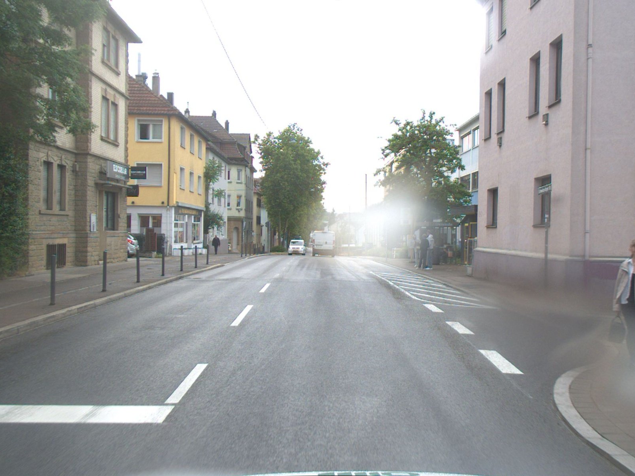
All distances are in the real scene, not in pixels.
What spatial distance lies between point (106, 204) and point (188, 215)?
18.4 meters

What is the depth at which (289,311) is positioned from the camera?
12.4 m

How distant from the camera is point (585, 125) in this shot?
1612 centimetres

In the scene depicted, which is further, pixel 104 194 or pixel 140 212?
pixel 140 212

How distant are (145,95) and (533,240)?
32357mm

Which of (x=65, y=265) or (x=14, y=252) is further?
(x=65, y=265)

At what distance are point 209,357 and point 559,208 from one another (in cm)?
1219

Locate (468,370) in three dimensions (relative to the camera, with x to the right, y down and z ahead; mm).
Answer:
(1801, 1507, 7628)

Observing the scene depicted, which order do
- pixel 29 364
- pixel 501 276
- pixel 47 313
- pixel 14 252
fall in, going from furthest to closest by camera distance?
1. pixel 501 276
2. pixel 14 252
3. pixel 47 313
4. pixel 29 364

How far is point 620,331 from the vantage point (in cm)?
800

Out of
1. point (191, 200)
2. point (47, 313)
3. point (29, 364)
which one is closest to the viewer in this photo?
point (29, 364)

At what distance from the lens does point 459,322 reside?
12129mm

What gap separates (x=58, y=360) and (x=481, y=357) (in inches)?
207

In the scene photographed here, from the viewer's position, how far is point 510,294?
18.3 meters

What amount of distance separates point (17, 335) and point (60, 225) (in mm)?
16733

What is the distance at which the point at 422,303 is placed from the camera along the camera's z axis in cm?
1543

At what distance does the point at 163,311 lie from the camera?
1259 cm

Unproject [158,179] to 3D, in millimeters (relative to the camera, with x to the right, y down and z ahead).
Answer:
(-10669, -3719, 43238)

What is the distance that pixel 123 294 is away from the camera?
15.2 meters

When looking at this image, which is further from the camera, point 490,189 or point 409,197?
point 409,197

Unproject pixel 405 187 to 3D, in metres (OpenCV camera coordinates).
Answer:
(6.31, -3.49, 46.06)

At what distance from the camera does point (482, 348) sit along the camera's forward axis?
30.5 feet

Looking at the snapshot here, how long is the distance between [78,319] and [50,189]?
48.9 ft
